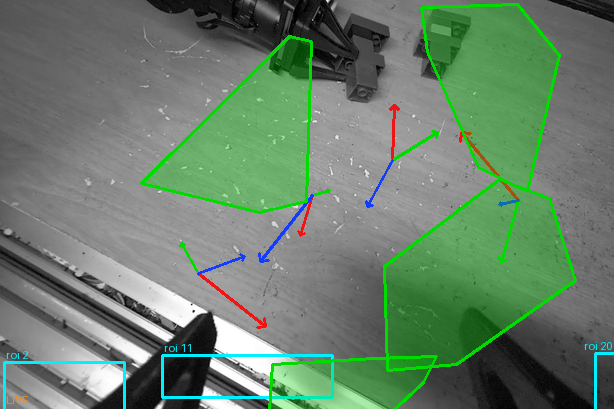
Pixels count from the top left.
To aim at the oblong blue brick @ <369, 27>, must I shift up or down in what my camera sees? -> Up.
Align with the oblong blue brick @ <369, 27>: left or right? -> Right.
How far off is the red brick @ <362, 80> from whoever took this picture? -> 0.340 m.
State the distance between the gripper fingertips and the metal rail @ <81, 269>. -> 0.316 m.
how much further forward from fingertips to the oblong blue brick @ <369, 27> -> 0.366 m.
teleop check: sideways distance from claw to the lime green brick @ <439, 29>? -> 0.162 m to the right.
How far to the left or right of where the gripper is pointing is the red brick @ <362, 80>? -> 0.038 m to the right.
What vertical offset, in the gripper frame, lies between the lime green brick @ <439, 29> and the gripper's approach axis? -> 0.106 m up.
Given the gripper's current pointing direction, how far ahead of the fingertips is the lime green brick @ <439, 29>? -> 0.385 m.
